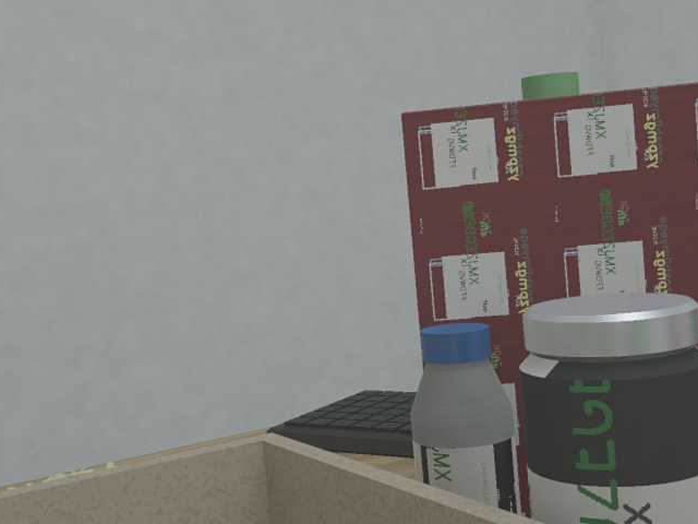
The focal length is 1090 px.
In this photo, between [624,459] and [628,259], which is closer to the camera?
[624,459]

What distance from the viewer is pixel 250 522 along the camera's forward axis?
0.478 meters

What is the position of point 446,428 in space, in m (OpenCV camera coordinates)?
(0.041, 0.070, 0.460)

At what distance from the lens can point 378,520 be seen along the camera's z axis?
403 mm

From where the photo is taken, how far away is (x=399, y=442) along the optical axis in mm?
720

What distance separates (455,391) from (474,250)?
73mm

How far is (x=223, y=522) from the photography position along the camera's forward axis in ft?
1.544

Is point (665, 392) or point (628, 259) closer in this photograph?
point (665, 392)

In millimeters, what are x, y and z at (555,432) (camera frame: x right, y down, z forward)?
(67, 55, 355)

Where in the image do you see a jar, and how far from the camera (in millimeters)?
(618, 412), 343 millimeters

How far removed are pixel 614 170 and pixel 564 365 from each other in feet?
0.535

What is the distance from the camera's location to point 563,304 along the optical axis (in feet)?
1.247

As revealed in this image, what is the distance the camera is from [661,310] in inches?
13.63

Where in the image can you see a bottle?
[464, 418]

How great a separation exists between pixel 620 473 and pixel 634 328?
0.046m

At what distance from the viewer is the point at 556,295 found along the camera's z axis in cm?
49.8

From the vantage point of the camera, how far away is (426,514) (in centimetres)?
37.5

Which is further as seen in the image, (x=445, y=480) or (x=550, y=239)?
(x=550, y=239)

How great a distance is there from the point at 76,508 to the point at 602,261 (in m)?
0.252
